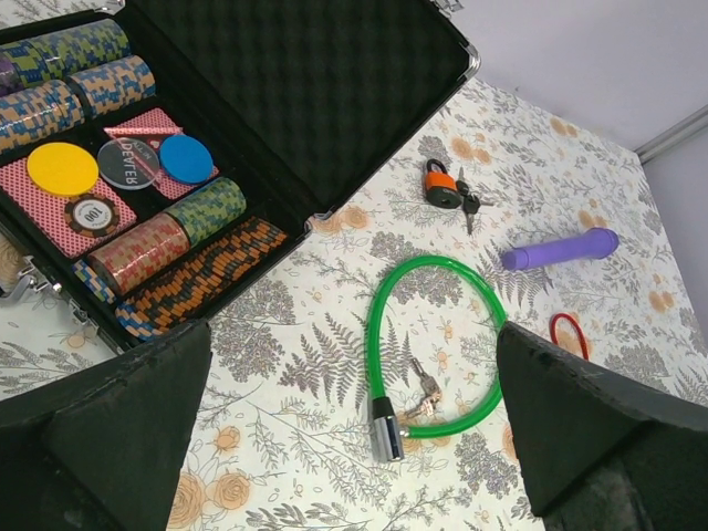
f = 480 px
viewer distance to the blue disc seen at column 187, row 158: 44.5 cm
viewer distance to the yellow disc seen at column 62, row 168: 38.3 cm
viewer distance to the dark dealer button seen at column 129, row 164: 41.8 cm
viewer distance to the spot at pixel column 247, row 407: 40.1 cm
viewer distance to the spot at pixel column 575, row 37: 75.7 cm
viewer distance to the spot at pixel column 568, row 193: 79.6 cm
